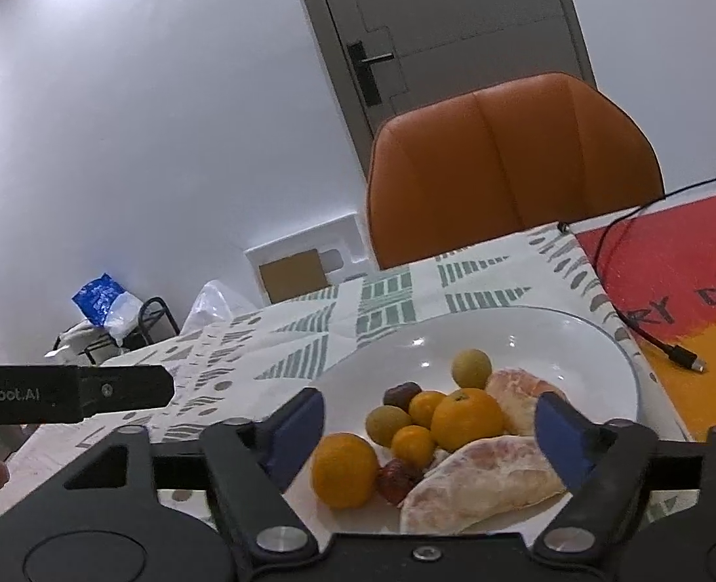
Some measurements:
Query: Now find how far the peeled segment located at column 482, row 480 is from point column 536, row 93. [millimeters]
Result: 719
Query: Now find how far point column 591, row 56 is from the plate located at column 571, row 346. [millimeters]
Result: 1601
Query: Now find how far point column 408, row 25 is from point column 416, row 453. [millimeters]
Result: 1613
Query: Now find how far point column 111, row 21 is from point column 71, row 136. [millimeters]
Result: 524
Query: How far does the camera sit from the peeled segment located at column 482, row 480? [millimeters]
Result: 219
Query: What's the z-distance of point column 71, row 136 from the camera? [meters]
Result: 1.812
